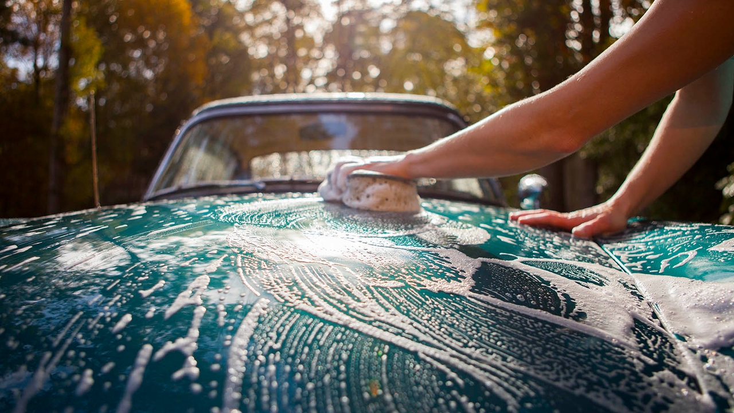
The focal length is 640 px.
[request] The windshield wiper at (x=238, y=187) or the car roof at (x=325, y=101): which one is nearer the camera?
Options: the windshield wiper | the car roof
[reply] the windshield wiper
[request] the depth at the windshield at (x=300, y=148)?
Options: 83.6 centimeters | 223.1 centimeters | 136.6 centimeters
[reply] 223.1 centimeters
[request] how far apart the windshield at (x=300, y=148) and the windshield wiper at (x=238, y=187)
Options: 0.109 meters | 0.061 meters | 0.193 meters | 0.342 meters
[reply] 0.342 meters
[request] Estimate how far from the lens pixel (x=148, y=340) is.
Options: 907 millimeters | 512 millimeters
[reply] 907 millimeters
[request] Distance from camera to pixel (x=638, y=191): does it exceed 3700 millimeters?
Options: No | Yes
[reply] No
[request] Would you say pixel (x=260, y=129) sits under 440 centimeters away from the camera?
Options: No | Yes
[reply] Yes
